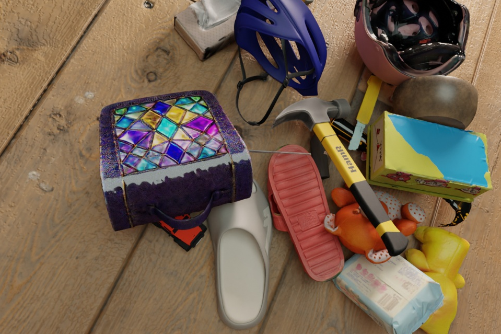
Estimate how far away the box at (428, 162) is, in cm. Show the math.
Edge pixels: (367, 146), (489, 170)
True size ≈ 23.0 cm
Apparent size = √((489 − 367)² + (170 − 146)²) = 124 px
Focal length ≈ 480 px
Depth = focal length × true size ÷ apparent size = 480 × 23.0 ÷ 124 = 89.0 cm
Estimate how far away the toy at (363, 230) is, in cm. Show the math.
Edge pixels: (330, 194), (417, 227)
True size ≈ 16.3 cm
Apparent size = √((417 − 330)² + (227 − 194)²) = 93 px
Depth = focal length × true size ÷ apparent size = 480 × 16.3 ÷ 93 = 84.1 cm
